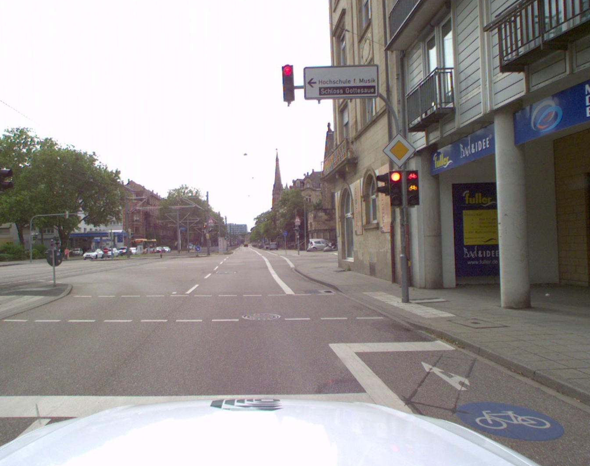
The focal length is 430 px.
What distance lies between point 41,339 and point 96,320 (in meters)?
1.52

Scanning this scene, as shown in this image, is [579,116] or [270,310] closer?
[579,116]

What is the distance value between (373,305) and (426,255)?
3466mm

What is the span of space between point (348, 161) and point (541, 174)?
6899mm

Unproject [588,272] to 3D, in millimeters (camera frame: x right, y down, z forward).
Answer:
(7512, 1029, 12223)

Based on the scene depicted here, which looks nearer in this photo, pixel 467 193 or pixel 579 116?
pixel 579 116

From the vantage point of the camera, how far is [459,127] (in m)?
10.4

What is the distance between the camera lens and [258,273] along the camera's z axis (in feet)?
69.6

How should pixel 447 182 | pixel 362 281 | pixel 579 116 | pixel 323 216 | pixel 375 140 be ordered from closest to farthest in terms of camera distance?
pixel 579 116 → pixel 447 182 → pixel 362 281 → pixel 375 140 → pixel 323 216

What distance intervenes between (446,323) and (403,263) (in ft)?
19.0

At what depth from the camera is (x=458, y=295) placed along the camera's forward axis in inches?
435

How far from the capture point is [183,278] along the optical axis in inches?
712

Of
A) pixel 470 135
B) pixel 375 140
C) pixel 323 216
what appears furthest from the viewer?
pixel 323 216

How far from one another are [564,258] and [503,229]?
5195 millimetres

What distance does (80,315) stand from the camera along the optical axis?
8.36 m

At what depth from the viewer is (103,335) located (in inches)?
257

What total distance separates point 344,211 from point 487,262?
9.26m

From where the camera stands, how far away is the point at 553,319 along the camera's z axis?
761 cm

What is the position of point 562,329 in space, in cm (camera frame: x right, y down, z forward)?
(380, 140, 675)

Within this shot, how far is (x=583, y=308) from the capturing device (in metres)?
8.70

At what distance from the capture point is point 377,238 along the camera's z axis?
15.8 meters

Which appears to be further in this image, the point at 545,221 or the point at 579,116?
the point at 545,221

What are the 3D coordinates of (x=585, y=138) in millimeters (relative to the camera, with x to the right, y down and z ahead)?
(7385, -2405, 12187)
